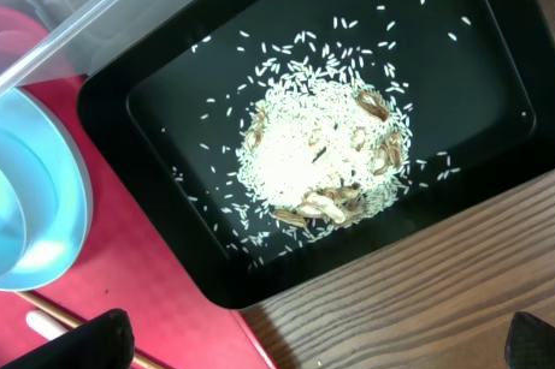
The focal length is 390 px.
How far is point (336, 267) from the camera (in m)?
0.270
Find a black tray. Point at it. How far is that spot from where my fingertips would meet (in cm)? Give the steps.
Where the fingertips would meet: at (318, 329), depth ≈ 9.5 cm
Black tray: at (495, 114), depth ≈ 25.8 cm
Ahead = object depth − fingertip depth = 25.8 − 9.5 = 16.3 cm
Right of the fingertips ≈ 11.7 cm
Down from the fingertips ≈ -8.3 cm
Distance = √(ahead² + right² + down²) = √(16.3² + 11.7² + (-8.3)²) = 21.7 cm
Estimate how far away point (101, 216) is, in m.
0.317
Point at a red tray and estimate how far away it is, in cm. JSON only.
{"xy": [125, 275], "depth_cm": 33.3}
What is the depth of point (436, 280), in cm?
30.5
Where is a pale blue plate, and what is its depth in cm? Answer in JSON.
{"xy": [16, 114], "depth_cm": 28.7}
